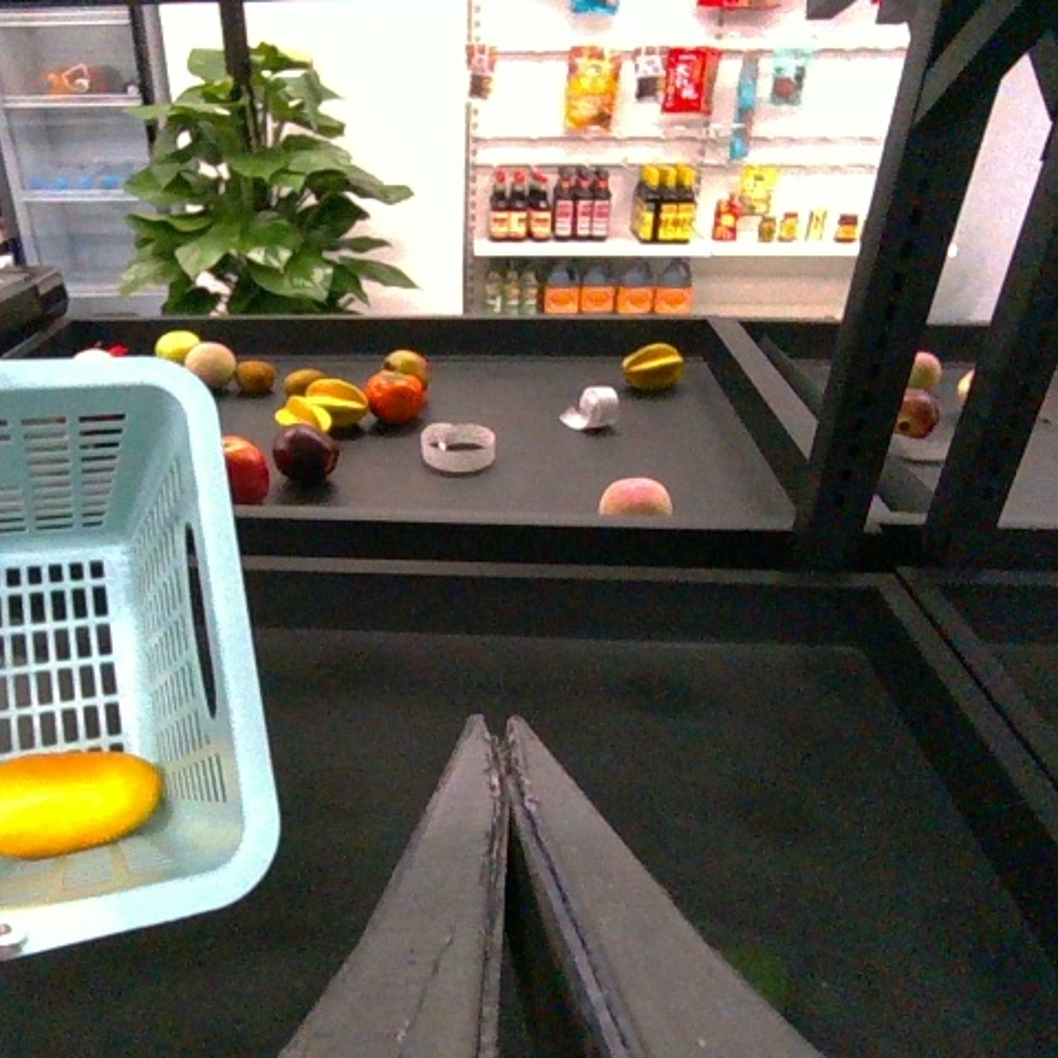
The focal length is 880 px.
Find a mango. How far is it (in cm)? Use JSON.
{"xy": [56, 801], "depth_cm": 52.3}
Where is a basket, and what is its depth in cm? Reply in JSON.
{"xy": [214, 726], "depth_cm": 46.0}
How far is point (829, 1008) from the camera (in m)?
0.530
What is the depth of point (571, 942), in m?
0.068
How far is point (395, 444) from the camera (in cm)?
126.7
